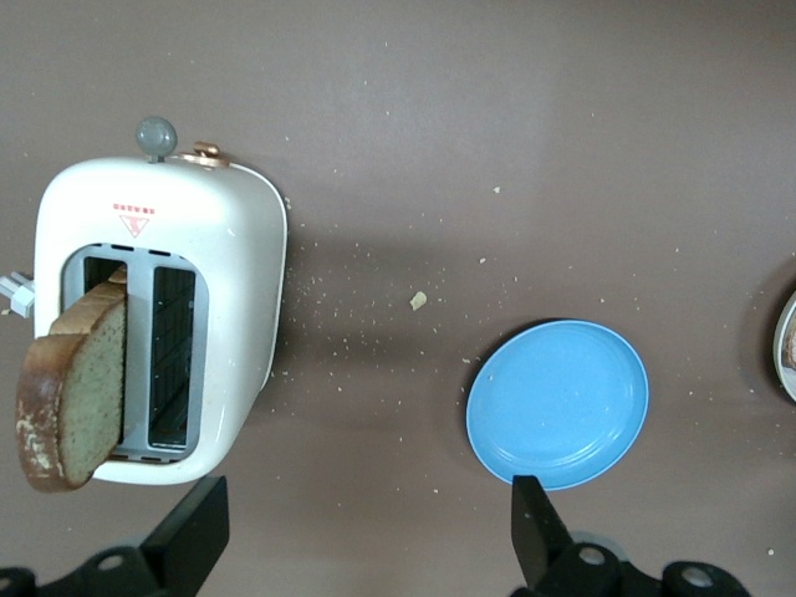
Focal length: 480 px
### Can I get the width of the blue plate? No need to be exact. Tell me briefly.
0.20 m

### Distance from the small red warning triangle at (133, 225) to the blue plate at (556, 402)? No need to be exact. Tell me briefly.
About 0.43 m, straight-line.

